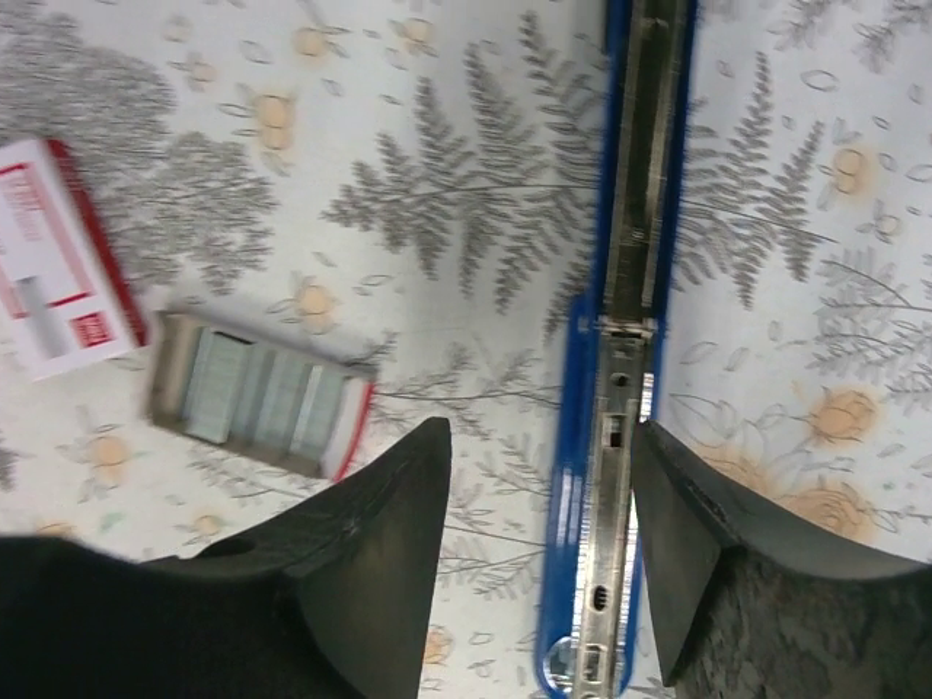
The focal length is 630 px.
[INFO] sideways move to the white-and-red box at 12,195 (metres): left: 0.161
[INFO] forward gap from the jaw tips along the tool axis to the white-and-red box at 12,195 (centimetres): 7.7
